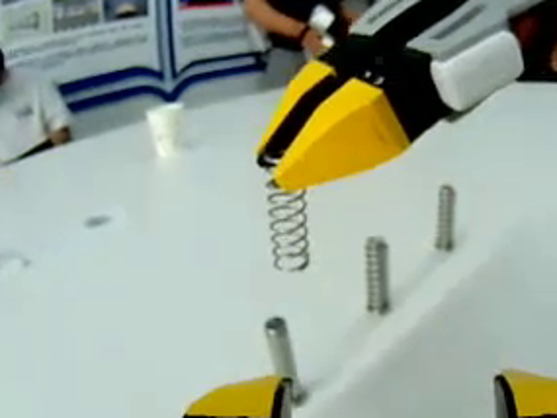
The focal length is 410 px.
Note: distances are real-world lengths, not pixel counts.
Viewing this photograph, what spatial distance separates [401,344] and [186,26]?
236.4cm

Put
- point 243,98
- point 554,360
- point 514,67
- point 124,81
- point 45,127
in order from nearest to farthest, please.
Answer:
point 514,67
point 554,360
point 243,98
point 45,127
point 124,81

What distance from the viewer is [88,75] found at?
6.429ft

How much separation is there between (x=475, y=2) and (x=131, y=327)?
307 mm

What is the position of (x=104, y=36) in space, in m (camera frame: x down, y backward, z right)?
(-0.869, -1.937, -0.974)

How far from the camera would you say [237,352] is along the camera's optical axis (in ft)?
0.876

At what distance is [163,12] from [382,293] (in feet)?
7.488

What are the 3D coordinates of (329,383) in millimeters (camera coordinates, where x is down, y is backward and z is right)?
(104, -231, 26)

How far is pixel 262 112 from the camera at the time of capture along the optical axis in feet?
3.276

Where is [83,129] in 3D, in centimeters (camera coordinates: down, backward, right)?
(-39.3, -203.2, -107.3)

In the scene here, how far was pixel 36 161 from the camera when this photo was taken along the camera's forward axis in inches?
33.08

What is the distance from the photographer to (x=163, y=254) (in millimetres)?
400

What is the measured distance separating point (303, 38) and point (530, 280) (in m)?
1.356

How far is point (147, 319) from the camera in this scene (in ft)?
1.012

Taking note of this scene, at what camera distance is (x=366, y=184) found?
0.503m

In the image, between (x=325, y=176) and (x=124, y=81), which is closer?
(x=325, y=176)

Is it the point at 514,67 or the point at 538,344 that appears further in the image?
the point at 538,344

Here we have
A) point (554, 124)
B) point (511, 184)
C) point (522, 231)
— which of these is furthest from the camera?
point (554, 124)

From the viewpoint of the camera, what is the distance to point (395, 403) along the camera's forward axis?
0.680ft

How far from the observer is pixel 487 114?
31.42 inches

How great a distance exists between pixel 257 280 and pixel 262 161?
195 millimetres

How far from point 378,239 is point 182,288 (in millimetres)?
175

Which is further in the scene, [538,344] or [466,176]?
[466,176]
